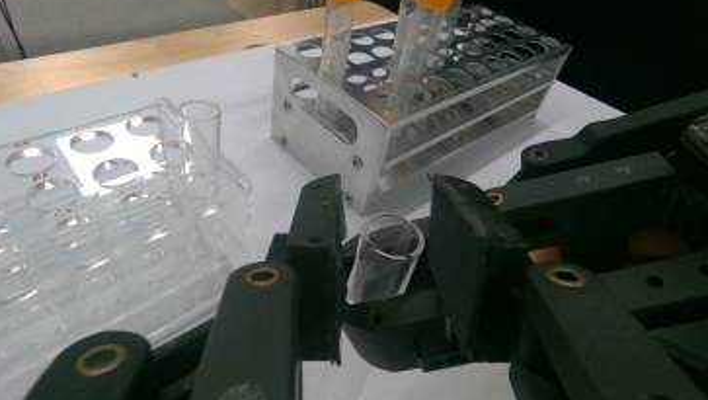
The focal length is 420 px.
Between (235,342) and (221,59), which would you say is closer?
(235,342)

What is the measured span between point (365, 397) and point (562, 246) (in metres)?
0.116

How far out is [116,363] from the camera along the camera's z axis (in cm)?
5.6

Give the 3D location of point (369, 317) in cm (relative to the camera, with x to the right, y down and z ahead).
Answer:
(0.4, 2.8, 10.3)

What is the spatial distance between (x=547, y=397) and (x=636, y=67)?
1.052 m

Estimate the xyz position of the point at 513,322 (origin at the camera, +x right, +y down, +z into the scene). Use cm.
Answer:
(2.7, 2.1, 7.3)

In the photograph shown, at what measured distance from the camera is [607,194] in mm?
113

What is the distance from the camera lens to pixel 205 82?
0.364 m

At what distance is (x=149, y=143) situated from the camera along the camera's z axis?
189mm

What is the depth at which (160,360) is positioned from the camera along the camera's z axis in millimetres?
66

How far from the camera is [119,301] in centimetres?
17.0

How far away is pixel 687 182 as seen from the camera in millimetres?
113

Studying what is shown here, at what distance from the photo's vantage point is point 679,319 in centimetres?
8.9

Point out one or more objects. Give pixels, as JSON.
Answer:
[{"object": "clear open-mouthed test tube", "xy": [383, 258]}]

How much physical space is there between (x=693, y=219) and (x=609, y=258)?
1.12 inches

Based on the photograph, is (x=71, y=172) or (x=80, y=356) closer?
(x=80, y=356)

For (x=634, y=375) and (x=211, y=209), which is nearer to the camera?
(x=634, y=375)

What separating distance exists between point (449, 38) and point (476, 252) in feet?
0.961
